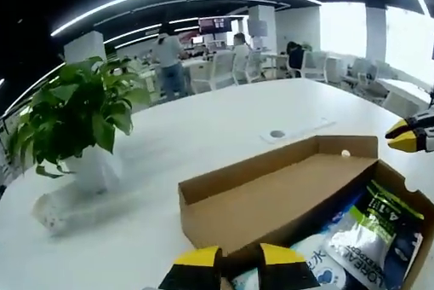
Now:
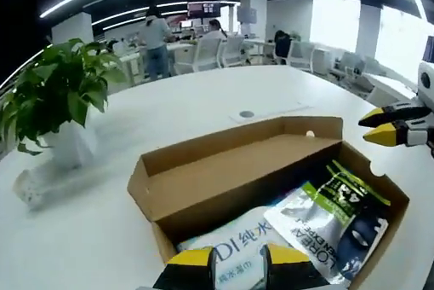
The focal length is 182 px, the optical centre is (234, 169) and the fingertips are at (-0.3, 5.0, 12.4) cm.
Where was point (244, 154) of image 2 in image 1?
[283, 179]
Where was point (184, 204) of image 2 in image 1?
[237, 238]
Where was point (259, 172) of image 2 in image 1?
[307, 200]
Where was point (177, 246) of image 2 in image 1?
[232, 280]
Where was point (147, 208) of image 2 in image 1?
[198, 243]
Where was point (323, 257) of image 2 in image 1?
[373, 277]
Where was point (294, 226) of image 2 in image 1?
[346, 251]
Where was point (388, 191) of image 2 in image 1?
[421, 205]
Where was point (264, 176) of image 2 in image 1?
[315, 204]
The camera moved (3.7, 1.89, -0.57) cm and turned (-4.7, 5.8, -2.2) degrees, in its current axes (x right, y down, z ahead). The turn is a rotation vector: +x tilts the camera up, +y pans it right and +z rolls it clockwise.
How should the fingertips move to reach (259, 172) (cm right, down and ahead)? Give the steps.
Same point in image 1: (307, 200)
Lens distortion: too large to triangulate
Estimated depth: about 21.0 cm
Right of the camera = (x - centre x) * depth / focal length = (259 - 234) * 21.0 / 182 = 2.9 cm
Down from the camera = (y - centre y) * depth / focal length = (172 - 169) * 21.0 / 182 = 0.3 cm
From the fingertips = (right, down, depth) - fingertips = (2.9, 0.3, 21.0) - (-0.3, 5.0, 12.4) = (3.2, -4.7, 8.6) cm
Between the fingers? no
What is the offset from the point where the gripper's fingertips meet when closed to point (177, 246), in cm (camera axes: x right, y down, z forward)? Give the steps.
Same point in image 1: (232, 280)
Lens distortion: too large to triangulate
Estimated depth: about 17.9 cm
Right of the camera: about -6.3 cm
Down from the camera: about 8.4 cm
From the fingertips = (right, down, depth) - fingertips = (-6.3, 8.4, 17.9) - (-0.3, 5.0, 12.4) = (-6.0, 3.4, 5.5) cm
Between the fingers? no
